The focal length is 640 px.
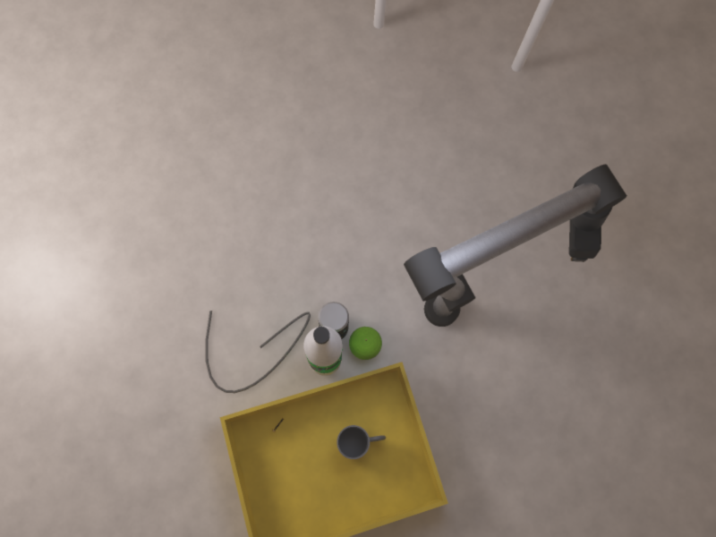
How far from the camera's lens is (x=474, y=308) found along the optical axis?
58.81 inches

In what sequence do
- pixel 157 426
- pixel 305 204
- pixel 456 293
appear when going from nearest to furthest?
pixel 456 293, pixel 157 426, pixel 305 204

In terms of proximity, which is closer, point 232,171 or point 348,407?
point 348,407

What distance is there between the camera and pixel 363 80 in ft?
5.427

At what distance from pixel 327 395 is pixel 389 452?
18.4 cm

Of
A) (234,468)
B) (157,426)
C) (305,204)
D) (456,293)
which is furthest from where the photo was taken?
(305,204)

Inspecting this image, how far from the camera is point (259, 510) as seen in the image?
4.445ft

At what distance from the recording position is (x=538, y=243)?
5.061 feet

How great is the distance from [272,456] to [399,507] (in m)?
0.292

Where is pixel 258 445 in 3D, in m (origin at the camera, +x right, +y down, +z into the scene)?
(-0.216, 0.383, 1.392)

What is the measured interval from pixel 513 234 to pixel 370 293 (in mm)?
510

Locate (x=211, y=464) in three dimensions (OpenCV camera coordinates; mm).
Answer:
(-314, 420, 1381)

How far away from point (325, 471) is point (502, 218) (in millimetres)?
719

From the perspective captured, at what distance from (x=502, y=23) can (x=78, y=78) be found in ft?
3.647

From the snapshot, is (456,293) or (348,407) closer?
(456,293)

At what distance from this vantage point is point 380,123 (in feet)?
5.316

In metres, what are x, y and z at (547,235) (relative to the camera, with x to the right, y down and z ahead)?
(0.456, -0.079, 1.549)

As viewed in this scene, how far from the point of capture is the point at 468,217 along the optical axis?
1.557m

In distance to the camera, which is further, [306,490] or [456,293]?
[306,490]

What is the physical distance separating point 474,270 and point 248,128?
66.1cm

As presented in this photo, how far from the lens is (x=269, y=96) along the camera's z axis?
1.634m

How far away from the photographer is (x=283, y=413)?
141.2 centimetres

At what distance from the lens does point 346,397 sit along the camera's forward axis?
1425mm
